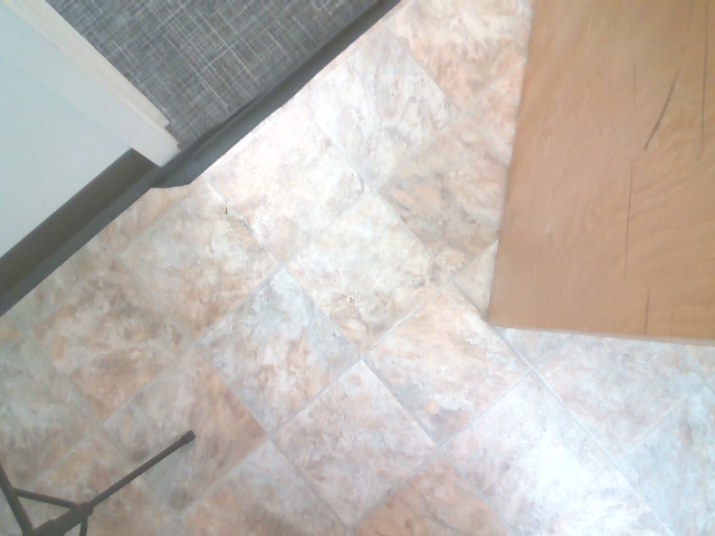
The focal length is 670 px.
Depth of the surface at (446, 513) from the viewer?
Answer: 109.5 cm
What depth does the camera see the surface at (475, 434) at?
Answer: 110.1 cm
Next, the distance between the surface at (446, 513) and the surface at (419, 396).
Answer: 19.0 cm
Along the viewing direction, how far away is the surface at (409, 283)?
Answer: 109.4 cm
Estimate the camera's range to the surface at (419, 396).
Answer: 109.7 cm
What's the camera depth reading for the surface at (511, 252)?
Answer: 100.2 cm
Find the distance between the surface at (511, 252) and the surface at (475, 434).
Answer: 31.2 cm
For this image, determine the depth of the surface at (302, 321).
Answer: 109.2 cm
